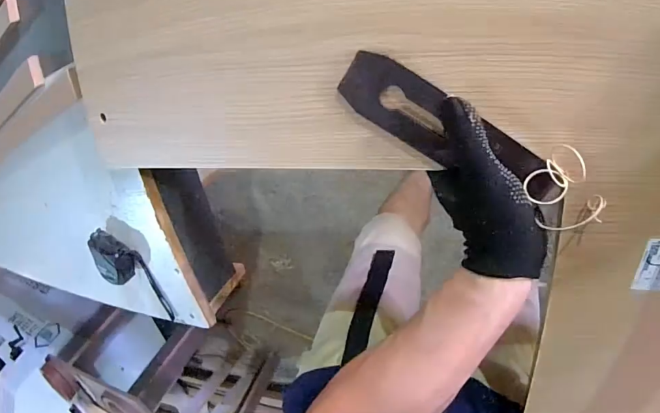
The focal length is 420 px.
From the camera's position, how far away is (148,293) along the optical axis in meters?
0.57

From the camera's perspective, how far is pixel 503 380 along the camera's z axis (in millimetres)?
509

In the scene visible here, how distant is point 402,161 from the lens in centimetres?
32.4

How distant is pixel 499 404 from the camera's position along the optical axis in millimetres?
486

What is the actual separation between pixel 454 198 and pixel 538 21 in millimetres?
143

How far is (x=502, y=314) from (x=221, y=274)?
1.348ft

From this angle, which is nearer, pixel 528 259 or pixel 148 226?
pixel 528 259

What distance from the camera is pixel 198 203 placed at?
0.54m

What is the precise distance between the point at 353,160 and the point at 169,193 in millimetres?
271

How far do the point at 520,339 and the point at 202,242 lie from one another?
46.7 centimetres

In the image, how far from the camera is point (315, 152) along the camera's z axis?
1.144 ft

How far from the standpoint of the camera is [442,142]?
0.30m

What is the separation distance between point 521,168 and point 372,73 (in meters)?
0.13

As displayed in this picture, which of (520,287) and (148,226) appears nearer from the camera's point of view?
(520,287)

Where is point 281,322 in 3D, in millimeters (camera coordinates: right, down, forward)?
(-212, 475, 1694)

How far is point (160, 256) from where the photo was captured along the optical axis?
52.1 centimetres

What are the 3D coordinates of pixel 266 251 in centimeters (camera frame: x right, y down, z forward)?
(-23.9, 16.6, 156.1)

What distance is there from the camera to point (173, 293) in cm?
55.0

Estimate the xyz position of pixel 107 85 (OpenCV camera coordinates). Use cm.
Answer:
(-24.2, -11.9, 38.7)

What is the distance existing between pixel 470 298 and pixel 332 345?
1.010 feet
